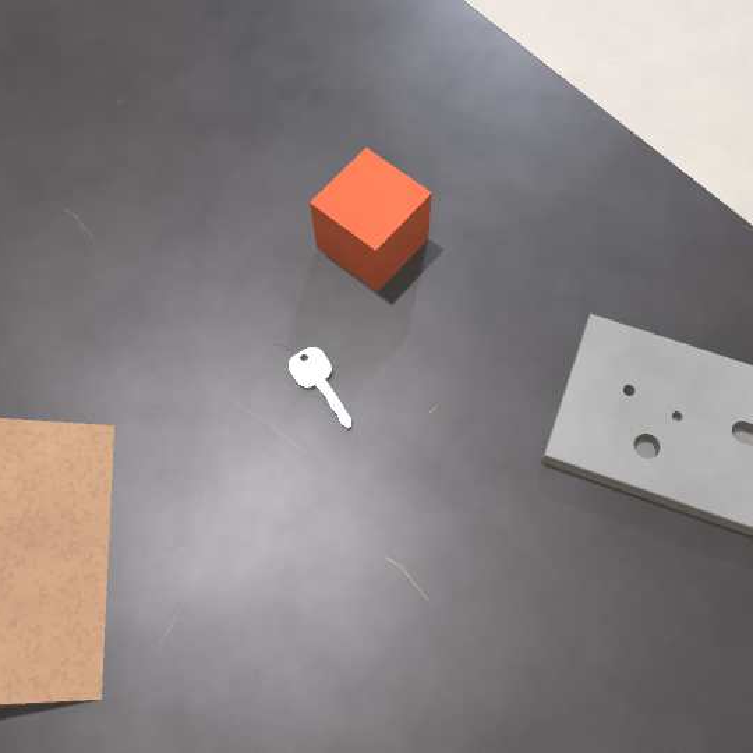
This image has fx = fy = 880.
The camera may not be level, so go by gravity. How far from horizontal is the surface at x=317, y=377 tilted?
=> 3 deg
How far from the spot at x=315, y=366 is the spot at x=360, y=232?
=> 6.9 cm
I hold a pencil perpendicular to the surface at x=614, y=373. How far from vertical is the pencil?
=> 0 deg
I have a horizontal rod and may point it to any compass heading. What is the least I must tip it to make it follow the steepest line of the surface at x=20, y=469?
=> 24 deg
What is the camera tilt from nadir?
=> 23 deg
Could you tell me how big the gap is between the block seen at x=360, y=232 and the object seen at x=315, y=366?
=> 4.4 cm
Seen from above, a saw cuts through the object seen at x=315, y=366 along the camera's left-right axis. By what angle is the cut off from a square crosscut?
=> 30 deg
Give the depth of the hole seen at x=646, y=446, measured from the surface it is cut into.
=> 0.8 cm
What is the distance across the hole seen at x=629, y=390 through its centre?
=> 0.6 cm
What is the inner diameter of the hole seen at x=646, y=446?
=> 1.2 cm
